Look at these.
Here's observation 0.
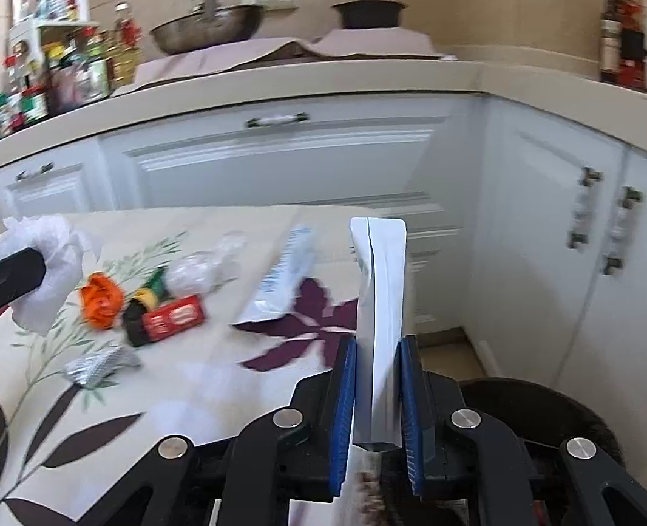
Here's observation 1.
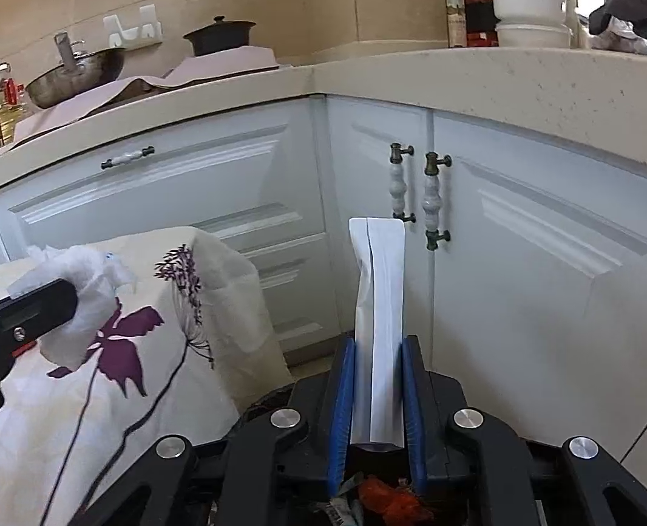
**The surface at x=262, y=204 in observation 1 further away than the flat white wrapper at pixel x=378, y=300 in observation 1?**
Yes.

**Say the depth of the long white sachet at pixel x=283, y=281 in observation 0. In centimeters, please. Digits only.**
29.0

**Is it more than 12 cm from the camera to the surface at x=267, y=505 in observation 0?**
No.

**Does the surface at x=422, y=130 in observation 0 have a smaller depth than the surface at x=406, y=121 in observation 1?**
No.

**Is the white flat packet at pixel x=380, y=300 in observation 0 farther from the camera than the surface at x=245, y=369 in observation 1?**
No.

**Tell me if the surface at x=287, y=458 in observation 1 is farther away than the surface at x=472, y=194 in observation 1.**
No.

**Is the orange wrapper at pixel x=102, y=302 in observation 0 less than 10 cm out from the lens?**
No.

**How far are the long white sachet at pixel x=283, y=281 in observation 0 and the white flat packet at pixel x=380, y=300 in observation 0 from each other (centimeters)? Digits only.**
17.1

